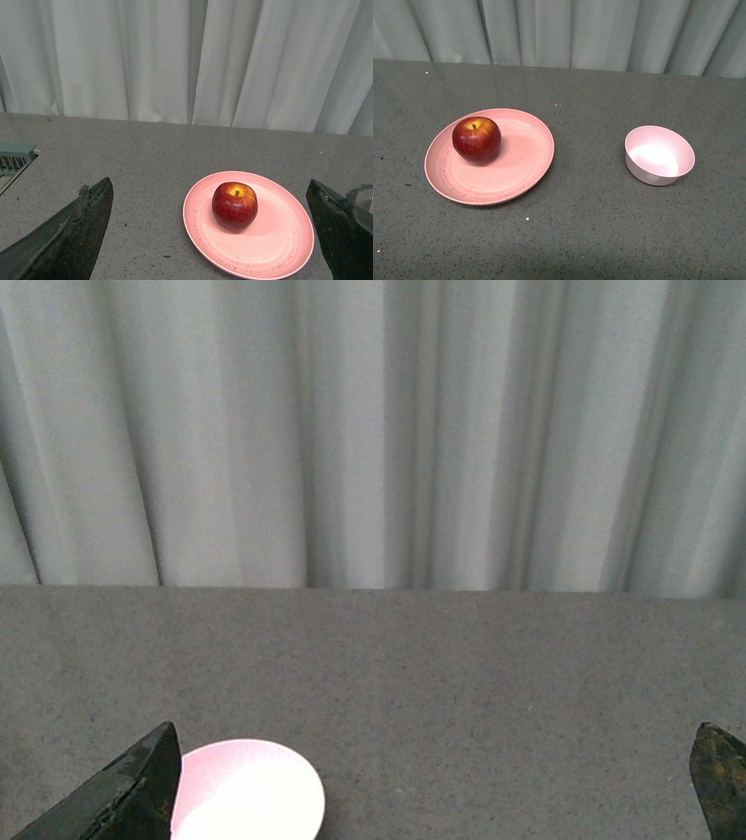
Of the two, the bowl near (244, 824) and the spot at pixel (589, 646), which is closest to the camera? The bowl near (244, 824)
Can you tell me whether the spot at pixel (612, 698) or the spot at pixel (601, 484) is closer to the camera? The spot at pixel (612, 698)
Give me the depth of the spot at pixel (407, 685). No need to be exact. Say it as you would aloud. Five hundred sixty-seven millimetres
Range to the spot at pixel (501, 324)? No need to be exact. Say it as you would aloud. Six hundred nine millimetres
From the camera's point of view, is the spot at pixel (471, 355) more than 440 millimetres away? Yes
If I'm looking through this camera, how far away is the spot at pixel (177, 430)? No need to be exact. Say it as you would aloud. Six hundred forty-nine millimetres
